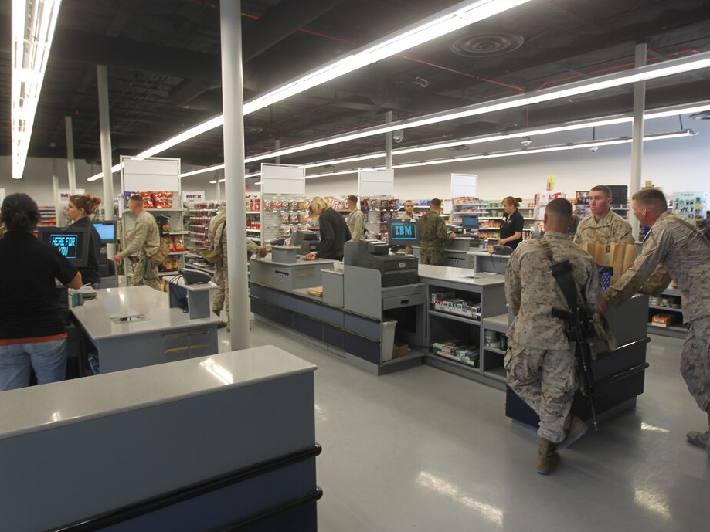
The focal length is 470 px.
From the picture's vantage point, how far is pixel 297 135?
51.6 feet

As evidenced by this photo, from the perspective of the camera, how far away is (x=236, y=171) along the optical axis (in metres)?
4.09

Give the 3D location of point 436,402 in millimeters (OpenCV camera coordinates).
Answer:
(709, 1178, 4019)

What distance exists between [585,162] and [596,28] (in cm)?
652

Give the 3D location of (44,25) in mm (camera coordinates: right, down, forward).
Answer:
(-2635, -2051, 4109)

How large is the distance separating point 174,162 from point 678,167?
11.2m

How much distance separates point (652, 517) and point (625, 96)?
8997mm

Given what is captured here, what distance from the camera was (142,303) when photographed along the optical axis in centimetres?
390

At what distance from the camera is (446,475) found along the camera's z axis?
2905mm

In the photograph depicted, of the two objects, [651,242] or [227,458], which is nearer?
[227,458]

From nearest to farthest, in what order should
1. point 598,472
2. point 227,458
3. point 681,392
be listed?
point 227,458
point 598,472
point 681,392

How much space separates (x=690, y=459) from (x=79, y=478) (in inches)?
138

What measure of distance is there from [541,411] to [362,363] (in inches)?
89.8

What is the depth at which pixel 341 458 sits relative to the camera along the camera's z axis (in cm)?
315

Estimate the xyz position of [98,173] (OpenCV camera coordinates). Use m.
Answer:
(-10.01, -3.63, 18.83)

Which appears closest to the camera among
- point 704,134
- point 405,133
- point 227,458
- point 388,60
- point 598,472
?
point 227,458

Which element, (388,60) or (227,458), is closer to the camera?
(227,458)

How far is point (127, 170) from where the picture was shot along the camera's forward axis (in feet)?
24.1

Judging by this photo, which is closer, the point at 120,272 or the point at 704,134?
the point at 120,272

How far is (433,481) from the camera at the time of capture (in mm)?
2841

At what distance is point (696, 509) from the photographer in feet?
8.24

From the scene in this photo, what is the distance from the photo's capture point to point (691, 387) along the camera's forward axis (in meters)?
3.22

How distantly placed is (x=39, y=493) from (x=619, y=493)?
9.36ft
